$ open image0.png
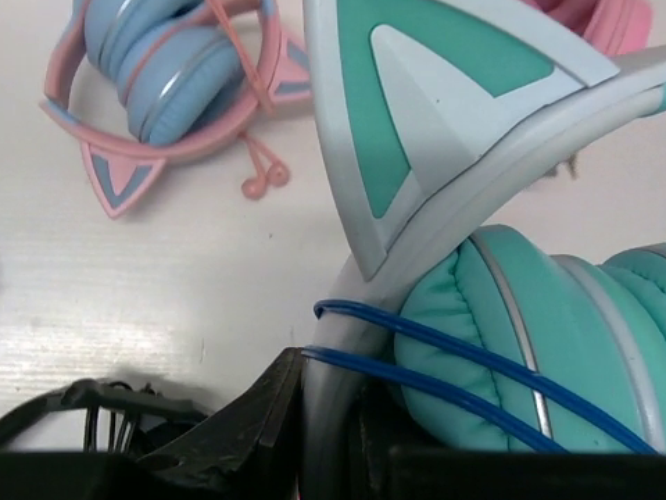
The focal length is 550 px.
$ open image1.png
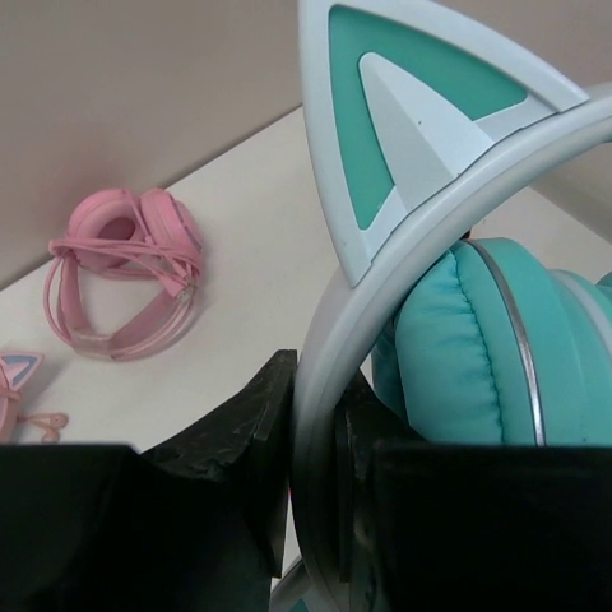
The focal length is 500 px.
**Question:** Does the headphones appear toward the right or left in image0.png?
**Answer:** Right.

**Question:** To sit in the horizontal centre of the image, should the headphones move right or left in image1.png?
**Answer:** Right.

